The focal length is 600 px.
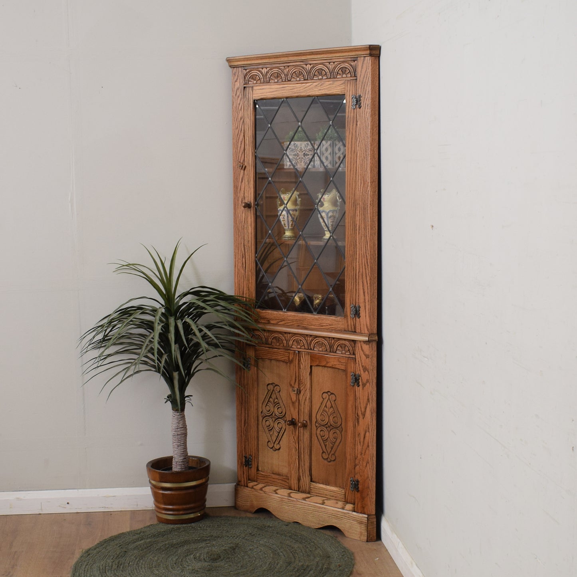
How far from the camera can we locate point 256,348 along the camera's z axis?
3.05 m

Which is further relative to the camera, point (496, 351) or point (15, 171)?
point (15, 171)

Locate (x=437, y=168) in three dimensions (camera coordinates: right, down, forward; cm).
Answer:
(50, -41, 203)

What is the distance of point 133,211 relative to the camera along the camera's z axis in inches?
122

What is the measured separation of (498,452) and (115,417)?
7.11 ft

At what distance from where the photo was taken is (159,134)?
307cm

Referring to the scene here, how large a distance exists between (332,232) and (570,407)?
5.55 feet

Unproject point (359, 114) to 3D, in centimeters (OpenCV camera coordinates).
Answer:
(32, -79, 271)

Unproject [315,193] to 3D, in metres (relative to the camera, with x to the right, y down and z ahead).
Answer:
(0.13, -0.46, 2.87)

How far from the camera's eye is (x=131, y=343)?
2.95 metres

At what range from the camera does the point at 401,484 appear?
8.29 feet

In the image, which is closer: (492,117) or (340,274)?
(492,117)

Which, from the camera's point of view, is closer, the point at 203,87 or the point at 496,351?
the point at 496,351

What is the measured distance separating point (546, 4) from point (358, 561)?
7.38 feet

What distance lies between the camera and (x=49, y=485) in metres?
3.18

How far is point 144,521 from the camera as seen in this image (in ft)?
9.93

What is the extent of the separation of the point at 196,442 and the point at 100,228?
1.24m

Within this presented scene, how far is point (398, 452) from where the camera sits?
101 inches

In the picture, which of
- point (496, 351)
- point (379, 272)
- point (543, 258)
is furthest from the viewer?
point (379, 272)

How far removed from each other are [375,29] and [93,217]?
1655mm

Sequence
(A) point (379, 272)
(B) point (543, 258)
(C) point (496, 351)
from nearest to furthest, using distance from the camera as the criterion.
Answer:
(B) point (543, 258), (C) point (496, 351), (A) point (379, 272)

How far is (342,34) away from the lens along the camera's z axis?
304 cm

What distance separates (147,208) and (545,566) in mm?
2409
